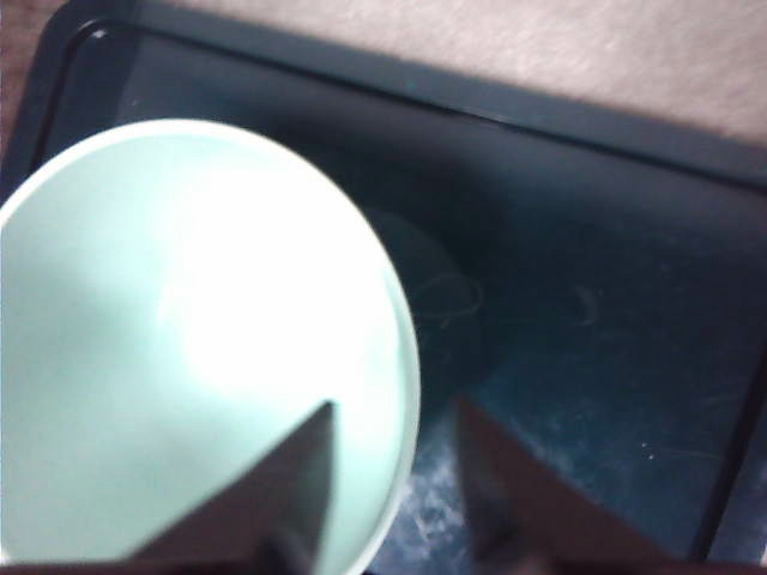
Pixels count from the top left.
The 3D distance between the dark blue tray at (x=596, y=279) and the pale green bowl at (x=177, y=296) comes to 4.9 in.
